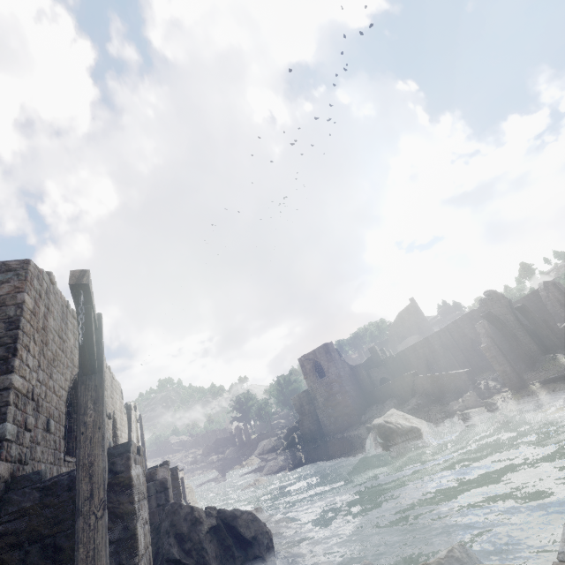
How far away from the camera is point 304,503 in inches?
766

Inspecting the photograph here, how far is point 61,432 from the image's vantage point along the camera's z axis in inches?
386

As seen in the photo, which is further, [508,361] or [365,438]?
[365,438]

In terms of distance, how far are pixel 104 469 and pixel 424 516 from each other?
14.2 m

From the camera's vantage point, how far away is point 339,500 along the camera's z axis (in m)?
18.2

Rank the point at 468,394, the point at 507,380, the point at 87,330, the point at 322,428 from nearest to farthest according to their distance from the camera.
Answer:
the point at 87,330 → the point at 507,380 → the point at 468,394 → the point at 322,428

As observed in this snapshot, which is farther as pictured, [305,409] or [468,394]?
[305,409]

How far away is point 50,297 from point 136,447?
6.62 metres

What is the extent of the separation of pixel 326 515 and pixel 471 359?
30.1 m

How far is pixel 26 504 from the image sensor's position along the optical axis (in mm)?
5605

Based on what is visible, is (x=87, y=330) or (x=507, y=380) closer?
(x=87, y=330)

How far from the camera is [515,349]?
25547mm

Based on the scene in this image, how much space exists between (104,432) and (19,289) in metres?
6.36

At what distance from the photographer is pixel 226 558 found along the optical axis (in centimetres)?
913

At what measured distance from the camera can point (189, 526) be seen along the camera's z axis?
9234mm

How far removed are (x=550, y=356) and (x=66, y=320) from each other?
3265 centimetres

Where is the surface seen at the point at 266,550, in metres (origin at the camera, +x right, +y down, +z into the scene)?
(-0.55, 8.96, 9.45)

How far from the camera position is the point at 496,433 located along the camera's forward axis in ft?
58.3

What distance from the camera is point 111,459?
6301 mm

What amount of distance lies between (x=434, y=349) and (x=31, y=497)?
4337 centimetres

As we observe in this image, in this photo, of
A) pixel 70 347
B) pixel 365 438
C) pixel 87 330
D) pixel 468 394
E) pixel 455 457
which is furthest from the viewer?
pixel 365 438

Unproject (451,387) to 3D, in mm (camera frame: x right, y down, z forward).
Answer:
(16672, 10404, 27859)

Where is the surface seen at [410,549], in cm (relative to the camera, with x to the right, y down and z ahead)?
(419, 871, 921)
